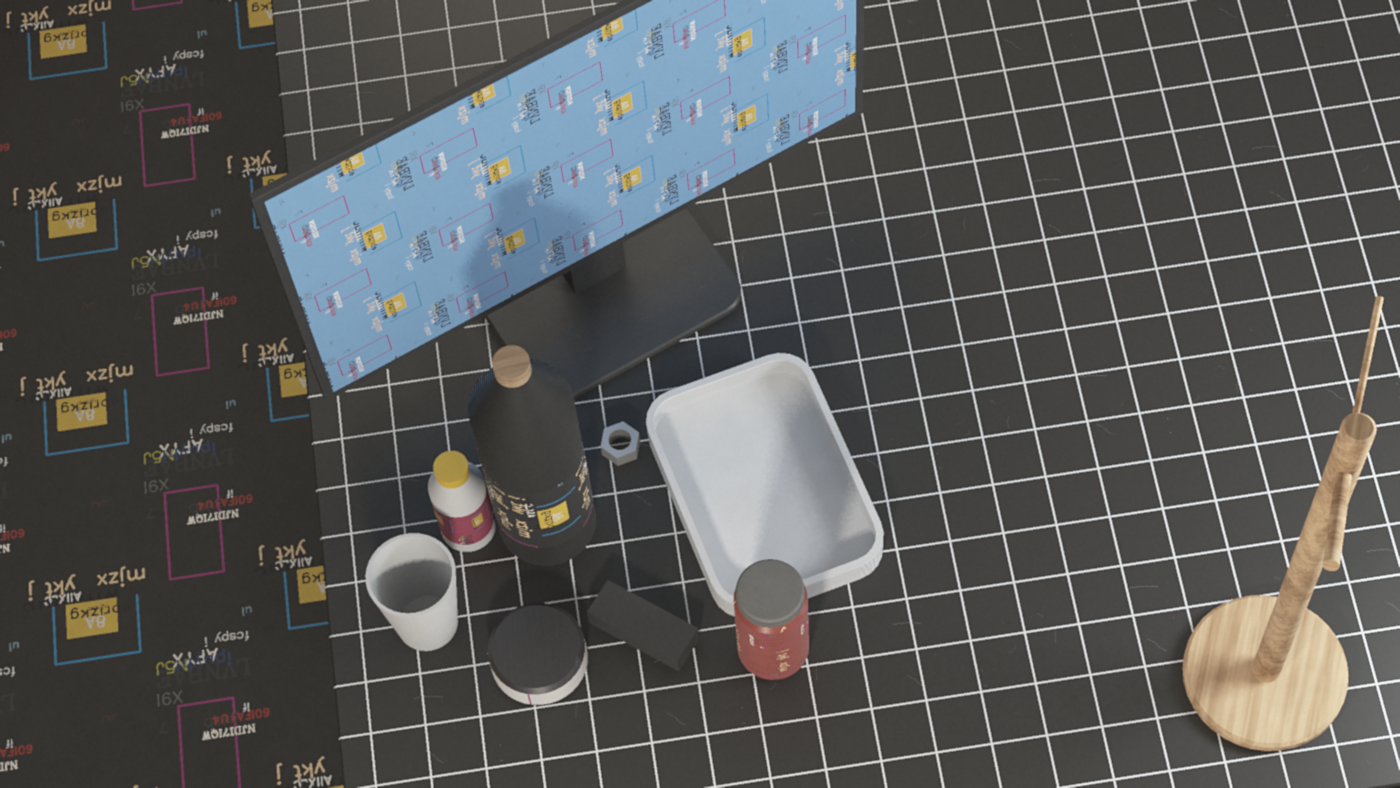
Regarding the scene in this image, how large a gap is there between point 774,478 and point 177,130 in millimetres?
1500

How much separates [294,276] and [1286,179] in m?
0.96

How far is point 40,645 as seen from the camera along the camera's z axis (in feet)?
11.06

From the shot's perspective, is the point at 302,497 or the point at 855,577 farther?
the point at 302,497

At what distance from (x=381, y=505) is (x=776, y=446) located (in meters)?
0.36

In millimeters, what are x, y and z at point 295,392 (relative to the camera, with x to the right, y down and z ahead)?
(-516, -2, 3513)

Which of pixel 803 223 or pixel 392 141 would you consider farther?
pixel 803 223

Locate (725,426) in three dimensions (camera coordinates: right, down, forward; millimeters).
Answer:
(23, 30, 2511)

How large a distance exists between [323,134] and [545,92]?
488mm

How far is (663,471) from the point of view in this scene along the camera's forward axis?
247.4 centimetres

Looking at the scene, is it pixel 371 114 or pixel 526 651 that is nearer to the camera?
pixel 526 651

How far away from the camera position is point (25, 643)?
3374 mm

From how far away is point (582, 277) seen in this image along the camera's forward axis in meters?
2.55

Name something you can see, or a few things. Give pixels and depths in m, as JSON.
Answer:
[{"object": "block", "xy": [643, 625], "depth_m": 2.402}, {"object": "cup", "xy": [415, 589], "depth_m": 2.435}]

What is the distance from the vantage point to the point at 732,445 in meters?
2.50

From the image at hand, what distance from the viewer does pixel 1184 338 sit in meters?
2.53

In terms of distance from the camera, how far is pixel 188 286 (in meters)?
3.59

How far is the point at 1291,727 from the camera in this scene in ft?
7.70
